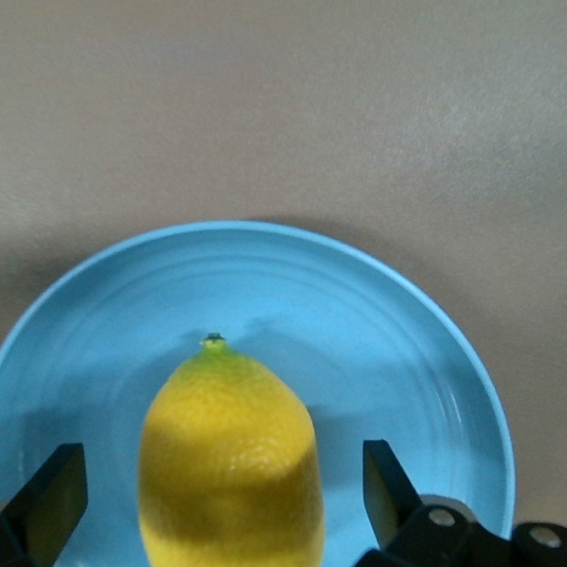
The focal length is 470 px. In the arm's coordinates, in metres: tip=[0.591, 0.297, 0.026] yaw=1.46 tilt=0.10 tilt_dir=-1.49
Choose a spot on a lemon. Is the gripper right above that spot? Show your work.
Lemon: at (229, 457)
Going straight down, the gripper lands at: (225, 448)
Gap right in the picture ≈ 0.006 m
Gap up in the picture ≈ 0.013 m
Picture right, in the arm's axes = (cos(yaw), sin(yaw)) = (cos(1.46), sin(1.46)) = (0.111, 0.994)
Picture up, in the arm's axes = (-sin(yaw), cos(yaw)) = (-0.994, 0.111)
Move = gap right × picture right + gap up × picture up = 0.006 × (0.111, 0.994) + 0.013 × (-0.994, 0.111) = (-0.012, 0.007) m
Goal = tip + move = (0.591, 0.297) + (-0.012, 0.007) = (0.579, 0.304) m
Distance to move = √((-0.012)² + 0.007²) = 0.014 m
Lined up (within 0.02 m)? 0.014 < 0.02, so yes
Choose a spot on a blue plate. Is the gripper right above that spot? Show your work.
Blue plate: at (388, 348)
Going straight down, the gripper lands at: (225, 448)
Gap right in the picture ≈ 0.058 m
Gap up in the picture ≈ 0.032 m
Picture right, in the arm's axes = (cos(yaw), sin(yaw)) = (cos(1.46), sin(1.46)) = (0.111, 0.994)
Picture up, in the arm's axes = (-sin(yaw), cos(yaw)) = (-0.994, 0.111)
Move = gap right × picture right + gap up × picture up = 0.058 × (0.111, 0.994) + 0.032 × (-0.994, 0.111) = (-0.025, 0.061) m
Goal = tip + move = (0.591, 0.297) + (-0.025, 0.061) = (0.566, 0.358) m
Distance to move = √((-0.025)² + 0.061²) = 0.066 m
Lined up (within 0.02 m)? 0.066 ≥ 0.02, so no
